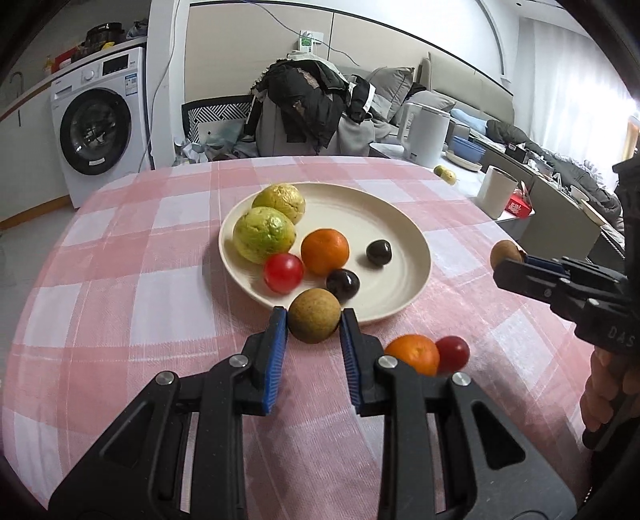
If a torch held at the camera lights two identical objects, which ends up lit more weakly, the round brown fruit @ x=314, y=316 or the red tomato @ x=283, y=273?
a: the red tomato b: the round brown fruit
a
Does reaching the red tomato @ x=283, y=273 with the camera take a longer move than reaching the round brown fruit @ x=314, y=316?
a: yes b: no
a
